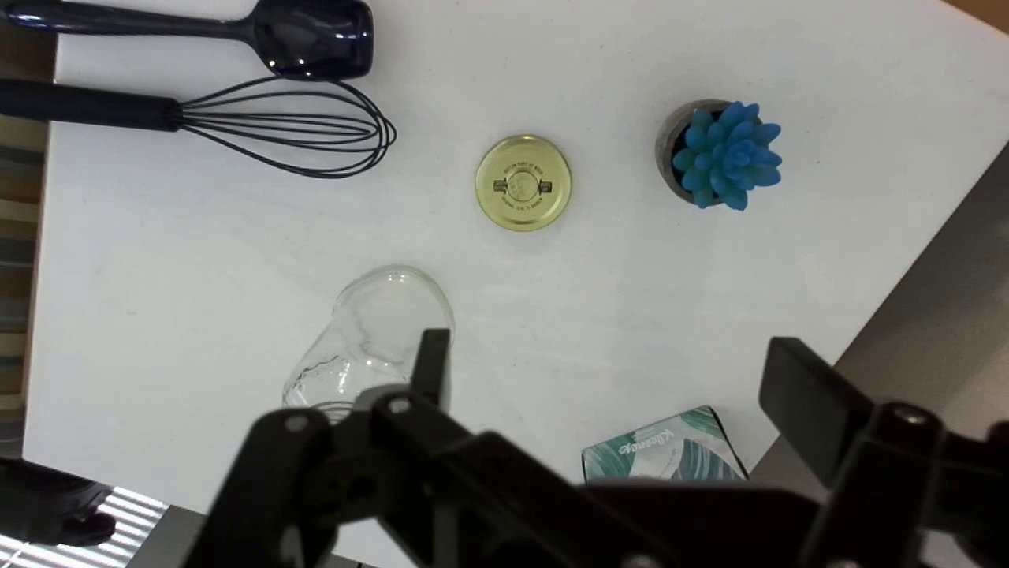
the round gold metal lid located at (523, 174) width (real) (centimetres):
6.6
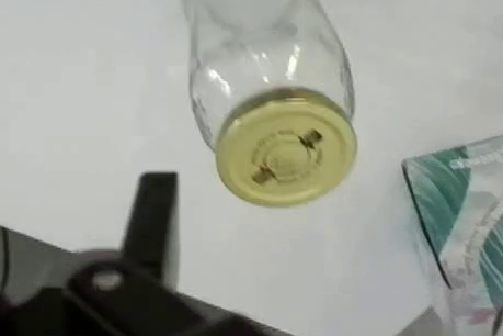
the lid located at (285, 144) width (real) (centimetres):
6.3
